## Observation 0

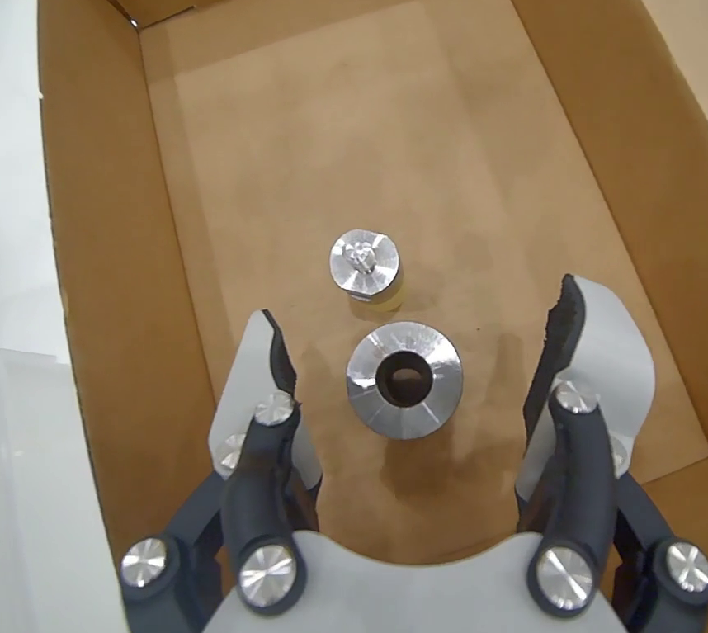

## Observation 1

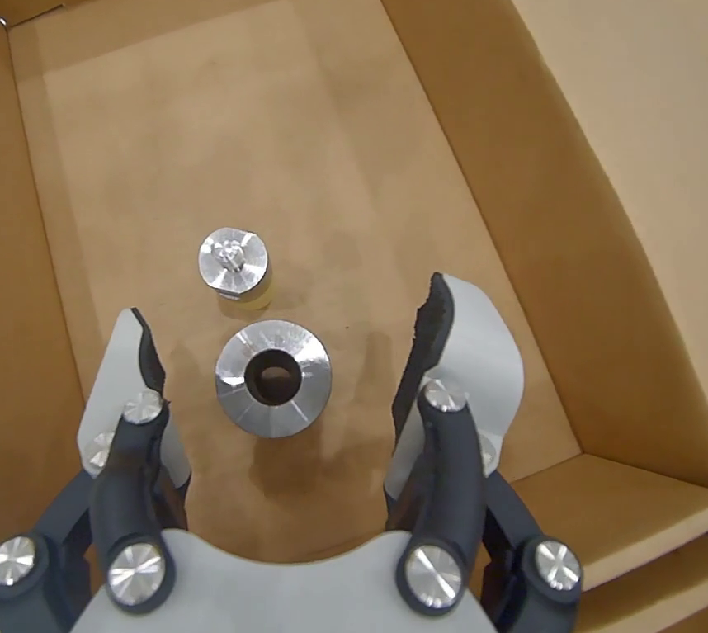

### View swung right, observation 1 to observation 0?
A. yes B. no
B.

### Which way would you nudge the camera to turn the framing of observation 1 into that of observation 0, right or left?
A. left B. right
A.

